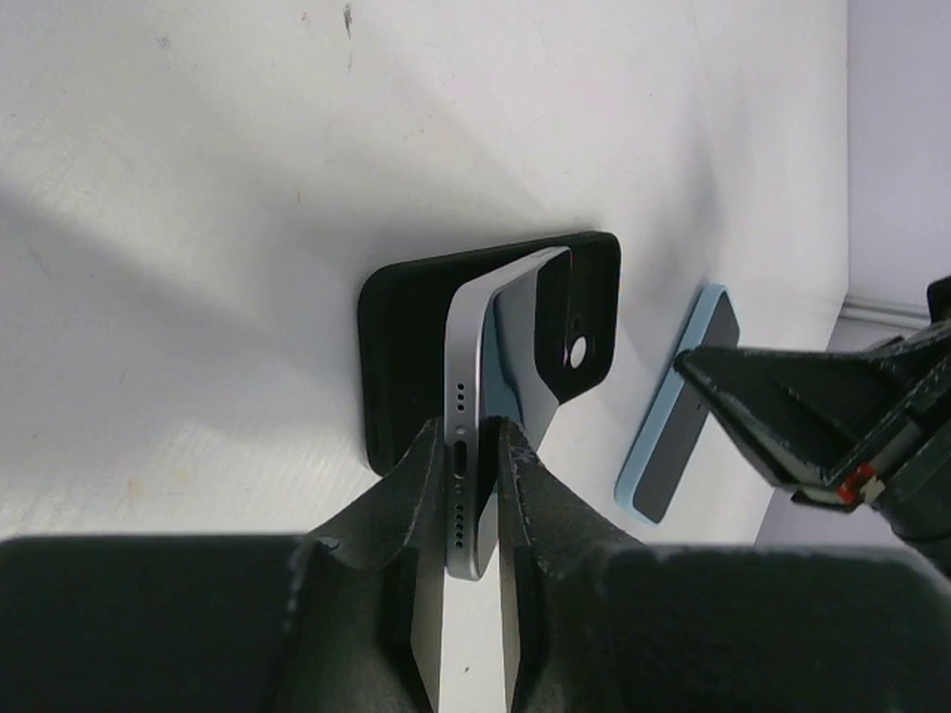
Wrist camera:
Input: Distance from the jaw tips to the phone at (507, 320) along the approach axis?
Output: 0.9 in
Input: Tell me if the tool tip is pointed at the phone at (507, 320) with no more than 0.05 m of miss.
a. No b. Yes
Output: b.
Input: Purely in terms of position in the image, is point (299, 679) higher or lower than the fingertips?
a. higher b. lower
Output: b.
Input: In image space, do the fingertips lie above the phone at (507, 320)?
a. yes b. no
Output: b.
